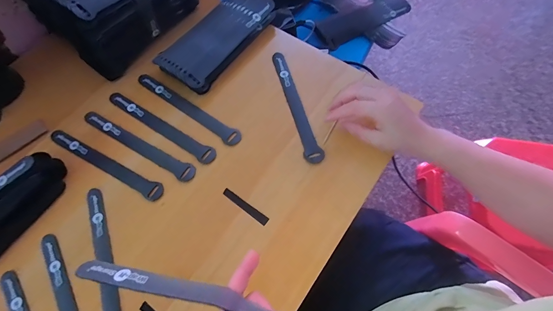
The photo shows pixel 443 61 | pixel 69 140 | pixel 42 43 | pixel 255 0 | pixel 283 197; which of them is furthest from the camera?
pixel 443 61

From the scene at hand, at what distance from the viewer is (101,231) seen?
0.382 meters

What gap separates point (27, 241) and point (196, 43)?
360 millimetres

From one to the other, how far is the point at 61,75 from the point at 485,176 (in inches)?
26.26

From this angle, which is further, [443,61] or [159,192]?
[443,61]

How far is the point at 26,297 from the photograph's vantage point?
0.355m

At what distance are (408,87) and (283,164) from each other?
957 millimetres

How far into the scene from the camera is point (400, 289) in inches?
15.60

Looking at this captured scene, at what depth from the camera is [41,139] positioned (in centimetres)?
44.6

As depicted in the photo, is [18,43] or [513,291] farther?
[18,43]

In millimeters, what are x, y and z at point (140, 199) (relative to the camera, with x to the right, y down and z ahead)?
(-184, 59, 395)

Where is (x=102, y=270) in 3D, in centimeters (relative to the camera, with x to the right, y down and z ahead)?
(-15.3, 10.1, 25.5)

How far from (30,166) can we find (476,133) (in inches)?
50.18

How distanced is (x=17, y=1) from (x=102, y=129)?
0.982 ft

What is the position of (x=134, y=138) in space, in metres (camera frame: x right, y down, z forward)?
(-0.214, -0.026, 0.439)

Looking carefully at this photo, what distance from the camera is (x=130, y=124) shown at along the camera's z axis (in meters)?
0.449

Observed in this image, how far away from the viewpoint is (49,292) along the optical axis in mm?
356

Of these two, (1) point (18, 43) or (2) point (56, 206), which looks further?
(1) point (18, 43)

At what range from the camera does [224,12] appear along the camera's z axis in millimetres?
492

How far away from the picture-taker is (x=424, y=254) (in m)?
0.413

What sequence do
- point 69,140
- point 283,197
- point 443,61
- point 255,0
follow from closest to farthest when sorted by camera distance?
point 283,197, point 69,140, point 255,0, point 443,61

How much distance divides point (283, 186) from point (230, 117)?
0.135m

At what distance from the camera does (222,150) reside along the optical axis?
0.421m
